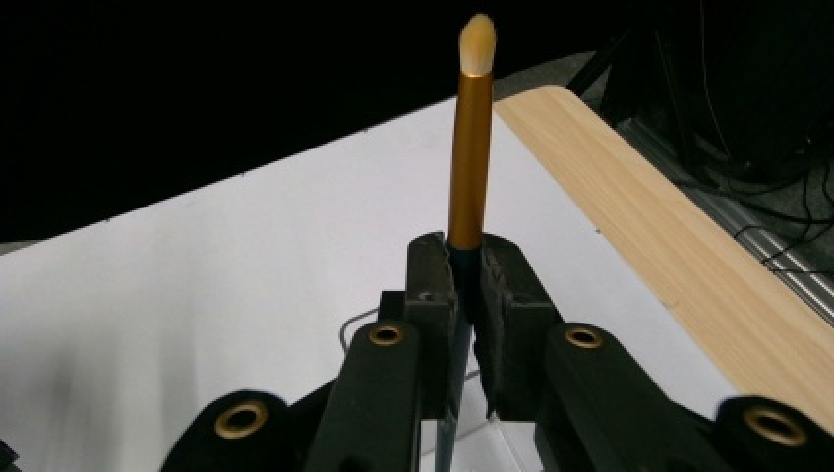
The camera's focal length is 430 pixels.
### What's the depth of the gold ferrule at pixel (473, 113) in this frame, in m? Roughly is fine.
0.08 m

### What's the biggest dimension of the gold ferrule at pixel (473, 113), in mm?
35 mm

